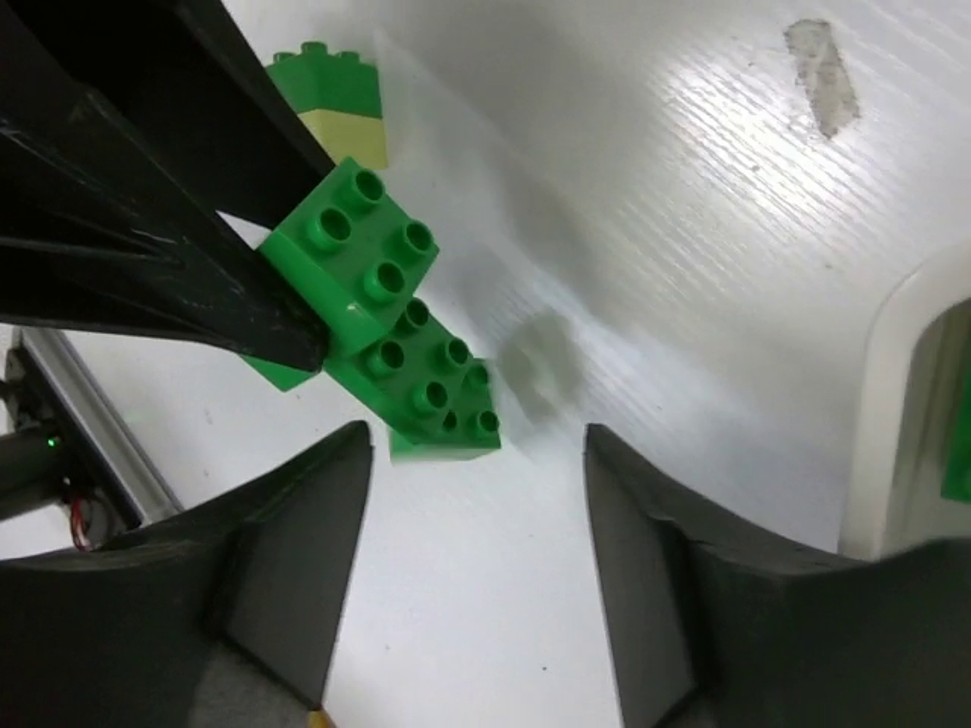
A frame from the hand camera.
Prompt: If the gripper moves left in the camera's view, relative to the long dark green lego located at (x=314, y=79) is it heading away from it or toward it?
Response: toward it

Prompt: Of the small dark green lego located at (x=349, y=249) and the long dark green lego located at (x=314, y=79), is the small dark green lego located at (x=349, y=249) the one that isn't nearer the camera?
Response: no

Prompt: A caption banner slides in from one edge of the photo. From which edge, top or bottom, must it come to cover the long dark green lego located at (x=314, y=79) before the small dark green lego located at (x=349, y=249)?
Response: top

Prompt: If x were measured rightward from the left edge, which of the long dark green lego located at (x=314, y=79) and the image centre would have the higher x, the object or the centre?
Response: the centre

